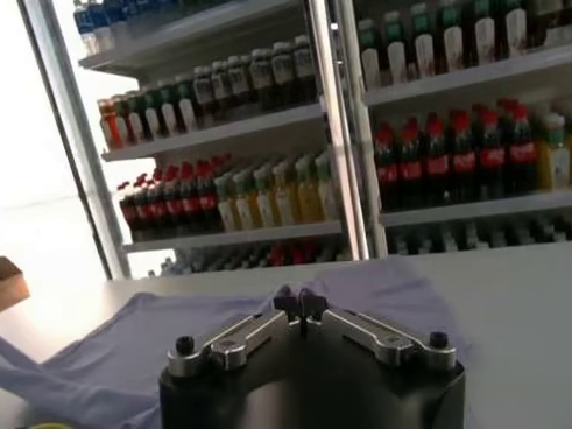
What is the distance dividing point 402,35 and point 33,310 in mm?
1130

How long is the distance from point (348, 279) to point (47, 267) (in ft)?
9.084

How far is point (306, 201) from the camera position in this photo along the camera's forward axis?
1242mm

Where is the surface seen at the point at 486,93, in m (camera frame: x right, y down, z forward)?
(0.678, -0.407, 1.297)

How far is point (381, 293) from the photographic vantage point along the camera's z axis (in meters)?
0.551

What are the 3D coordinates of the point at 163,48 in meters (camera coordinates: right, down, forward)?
(-0.435, -0.591, 1.381)

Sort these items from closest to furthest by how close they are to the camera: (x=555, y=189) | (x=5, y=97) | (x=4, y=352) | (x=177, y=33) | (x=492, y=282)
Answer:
(x=4, y=352) → (x=492, y=282) → (x=555, y=189) → (x=177, y=33) → (x=5, y=97)

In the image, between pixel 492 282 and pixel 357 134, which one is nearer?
pixel 492 282

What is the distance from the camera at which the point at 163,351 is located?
1.720ft

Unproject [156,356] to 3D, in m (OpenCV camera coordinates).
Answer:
(-0.173, 0.189, 0.515)

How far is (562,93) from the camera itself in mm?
1238

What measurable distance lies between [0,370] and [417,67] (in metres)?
1.102

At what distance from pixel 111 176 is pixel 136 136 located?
91.1cm

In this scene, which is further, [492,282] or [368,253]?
[368,253]

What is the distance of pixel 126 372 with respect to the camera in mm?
494

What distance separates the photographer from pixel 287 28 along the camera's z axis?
1.375 metres

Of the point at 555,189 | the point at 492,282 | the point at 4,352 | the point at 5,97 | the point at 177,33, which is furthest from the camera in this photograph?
the point at 5,97

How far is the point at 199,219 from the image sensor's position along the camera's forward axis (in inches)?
54.97

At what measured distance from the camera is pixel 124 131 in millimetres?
1430

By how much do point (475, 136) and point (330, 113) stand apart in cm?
41.2

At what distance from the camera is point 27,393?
0.379 meters

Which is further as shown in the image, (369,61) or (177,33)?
(177,33)

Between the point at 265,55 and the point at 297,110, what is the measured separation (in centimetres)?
22.2
